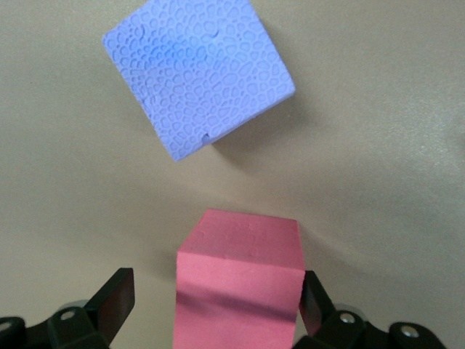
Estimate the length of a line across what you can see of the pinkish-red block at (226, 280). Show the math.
True size: about 5.8 cm
Endpoints: (176, 278), (301, 283)
Size in pixels = sqrt((301 - 176)^2 + (283 - 278)^2) = 125 px
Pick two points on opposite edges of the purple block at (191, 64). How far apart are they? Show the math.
True size: about 5.7 cm
Endpoints: (136, 98), (261, 23)
Size in pixels = sqrt((261 - 136)^2 + (98 - 23)^2) = 146 px
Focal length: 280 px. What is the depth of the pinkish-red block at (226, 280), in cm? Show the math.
Depth = focal length * true size / size in pixels = 280 * 5.8 / 125 = 13.0 cm
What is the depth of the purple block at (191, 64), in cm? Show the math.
Depth = focal length * true size / size in pixels = 280 * 5.7 / 146 = 10.9 cm
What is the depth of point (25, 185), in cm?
20.5
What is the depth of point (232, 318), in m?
0.135
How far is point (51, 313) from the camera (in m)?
0.230
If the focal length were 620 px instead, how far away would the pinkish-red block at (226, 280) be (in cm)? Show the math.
Depth = focal length * true size / size in pixels = 620 * 5.8 / 125 = 28.8 cm
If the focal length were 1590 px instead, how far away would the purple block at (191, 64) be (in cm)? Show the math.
Depth = focal length * true size / size in pixels = 1590 * 5.7 / 146 = 62.1 cm
